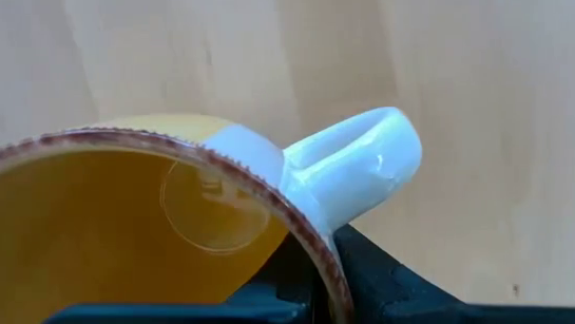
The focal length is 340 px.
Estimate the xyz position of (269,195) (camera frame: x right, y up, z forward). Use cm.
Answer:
(-0.3, -0.6, 6.5)

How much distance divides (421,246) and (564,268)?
0.075 metres

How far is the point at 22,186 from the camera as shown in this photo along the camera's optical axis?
90 millimetres

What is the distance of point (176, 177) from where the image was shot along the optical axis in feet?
0.475

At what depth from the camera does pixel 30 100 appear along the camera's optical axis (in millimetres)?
158

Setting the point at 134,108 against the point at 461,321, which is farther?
the point at 134,108

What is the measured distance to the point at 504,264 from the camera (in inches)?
6.63

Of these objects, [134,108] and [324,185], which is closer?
[324,185]

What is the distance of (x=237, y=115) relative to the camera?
0.523 ft

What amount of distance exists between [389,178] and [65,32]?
155 millimetres

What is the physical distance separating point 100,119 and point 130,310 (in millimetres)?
148

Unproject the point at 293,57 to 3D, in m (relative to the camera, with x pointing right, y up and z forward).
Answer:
(0.003, 0.047, 0.156)

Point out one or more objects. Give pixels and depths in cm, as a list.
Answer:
- white handle (353, 170): 9.4 cm

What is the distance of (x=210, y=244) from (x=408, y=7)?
0.451ft

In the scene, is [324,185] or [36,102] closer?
[324,185]

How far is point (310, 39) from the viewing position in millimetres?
156

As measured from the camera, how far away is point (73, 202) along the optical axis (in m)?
0.111

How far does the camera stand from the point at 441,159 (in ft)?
0.532
